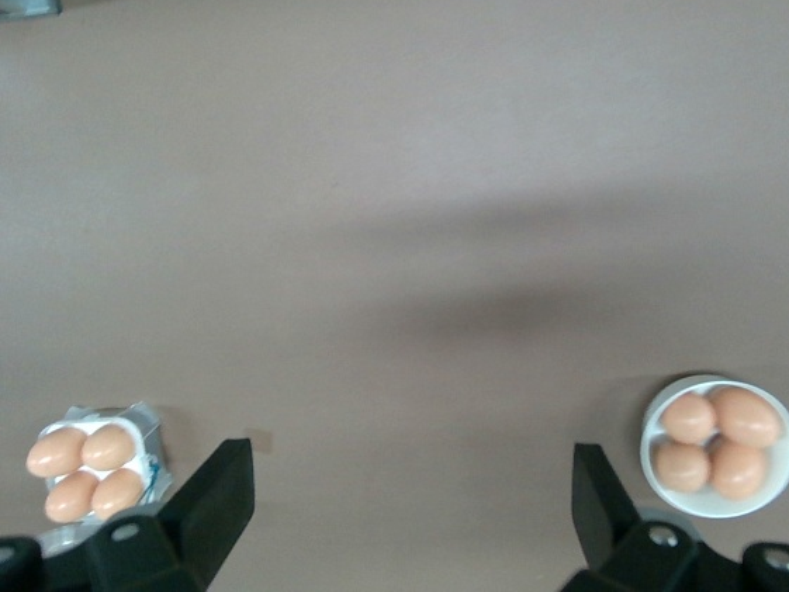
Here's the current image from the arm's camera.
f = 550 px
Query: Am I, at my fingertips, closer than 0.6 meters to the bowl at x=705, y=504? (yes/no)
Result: Yes.
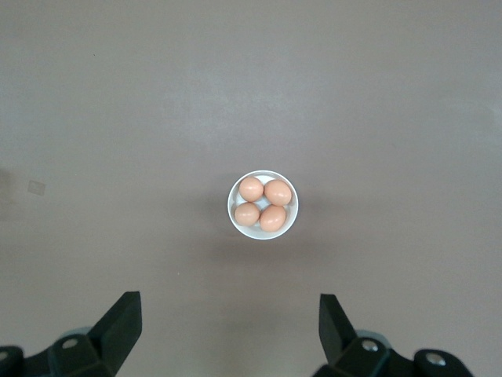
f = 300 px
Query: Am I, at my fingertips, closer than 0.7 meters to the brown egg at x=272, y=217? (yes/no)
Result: Yes.
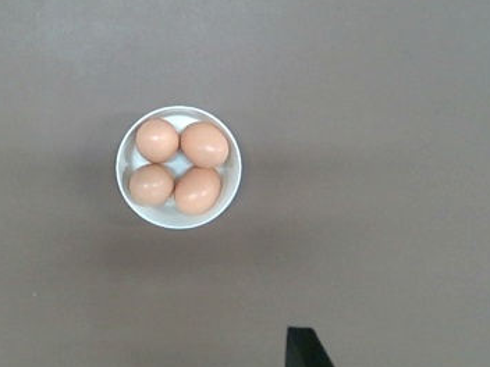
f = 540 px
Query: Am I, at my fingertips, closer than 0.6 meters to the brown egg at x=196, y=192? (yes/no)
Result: Yes.
